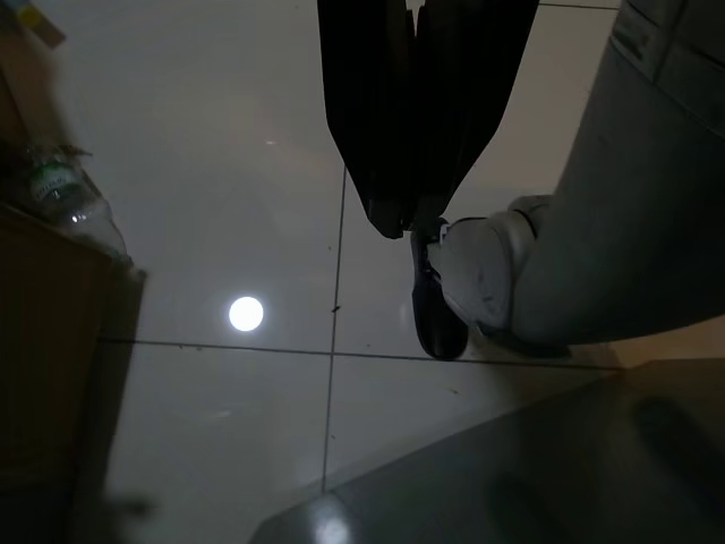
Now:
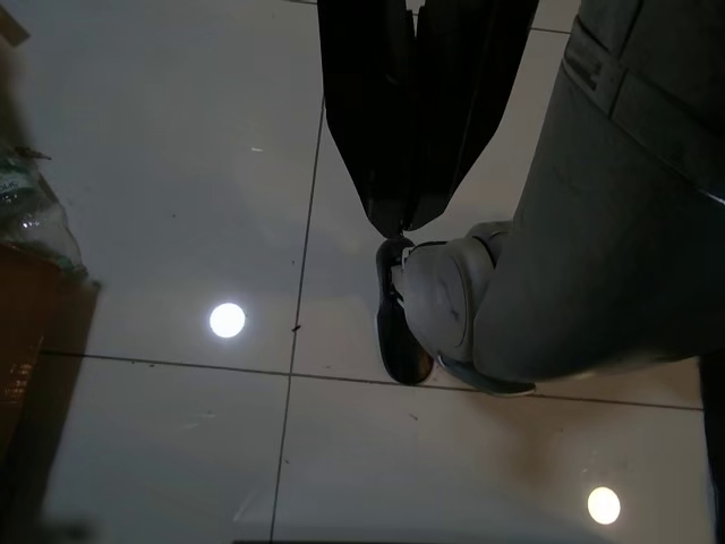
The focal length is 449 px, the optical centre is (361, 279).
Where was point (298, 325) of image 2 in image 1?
[337, 306]
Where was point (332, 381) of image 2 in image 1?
[372, 359]
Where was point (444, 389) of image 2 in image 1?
[479, 362]
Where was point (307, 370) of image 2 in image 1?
[348, 348]
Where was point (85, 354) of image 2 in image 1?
[136, 340]
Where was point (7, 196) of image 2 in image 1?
[56, 192]
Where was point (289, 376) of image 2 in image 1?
[331, 355]
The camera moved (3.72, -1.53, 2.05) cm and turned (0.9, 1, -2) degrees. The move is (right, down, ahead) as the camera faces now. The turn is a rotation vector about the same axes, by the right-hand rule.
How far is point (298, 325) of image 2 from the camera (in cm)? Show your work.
Same point in image 1: (337, 306)
Lens distortion: small
With the camera's turn undone = (337, 306) rotated by (-0.9, -1, 2) degrees = (328, 312)
Parallax in x = 328 - 298 = 30 px
Pixels from centre = 328 - 361 = -33 px
Depth = (focal length * move right - pixels from centre * move ahead) / parallax = (449 * 3.72 - (-33) * 2.05) / 30 = (1670.28 - (-67.65)) / 30 = 1737.93 / 30 = 57.9 cm
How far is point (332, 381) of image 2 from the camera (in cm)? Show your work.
Same point in image 1: (372, 359)
Lens distortion: small
With the camera's turn undone = (372, 359) rotated by (-0.9, -1, 2) degrees = (361, 366)
Parallax in x = 361 - 332 = 29 px
Pixels from centre = 361 - 361 = 0 px
Depth = (focal length * move right - pixels from centre * move ahead) / parallax = (449 * 3.72 - 0 * 2.05) / 29 = (1670.28 - 0) / 29 = 1670.28 / 29 = 57.6 cm
